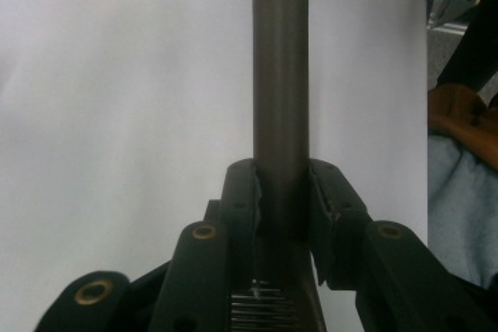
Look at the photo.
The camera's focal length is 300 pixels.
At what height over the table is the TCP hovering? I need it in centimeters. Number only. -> 8.1
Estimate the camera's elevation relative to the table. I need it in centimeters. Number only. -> 18.8
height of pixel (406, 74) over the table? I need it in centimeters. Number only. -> 0.0
